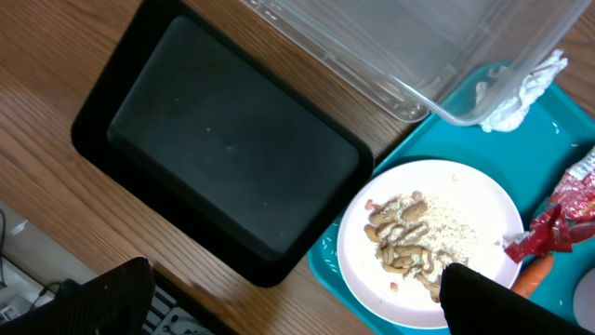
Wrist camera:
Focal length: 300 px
<question>Report the 3D vector pointing from the gripper's fingertips to the carrot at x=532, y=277. Axes: x right, y down, z forward. Units: centimeters.</question>
<answer>24.3, 7.9, 21.4</answer>
<question>From the spot where the gripper fingertips meet, where is the red wrapper? I want three numbers in centimeters, along the camera axes x right, y down, z forward.</question>
<answer>26.2, 2.5, 20.0</answer>
